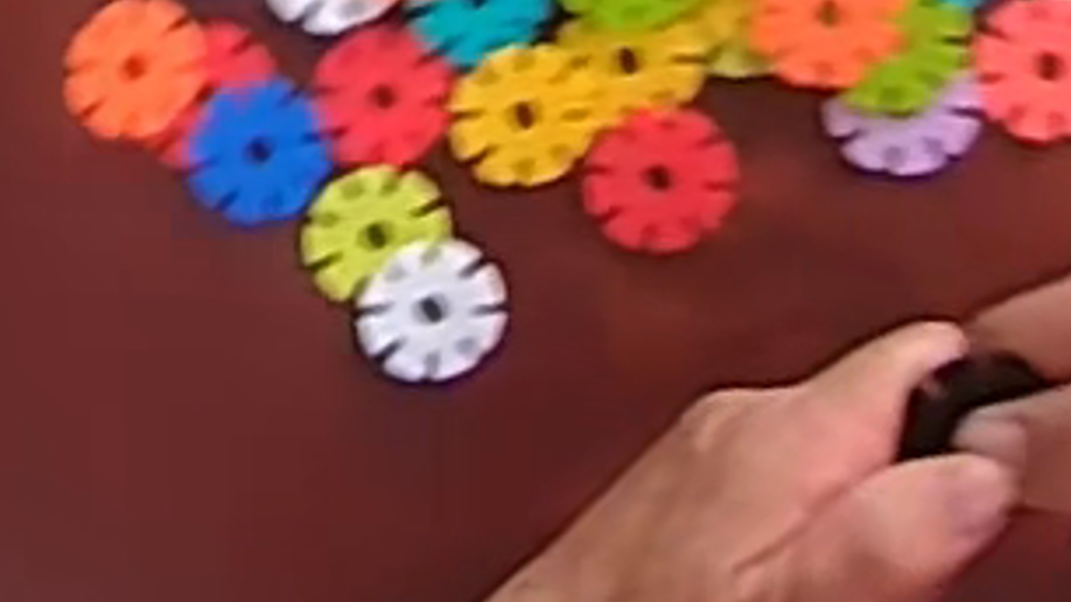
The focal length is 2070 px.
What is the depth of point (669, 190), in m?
0.48
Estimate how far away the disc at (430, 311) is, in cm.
48.4
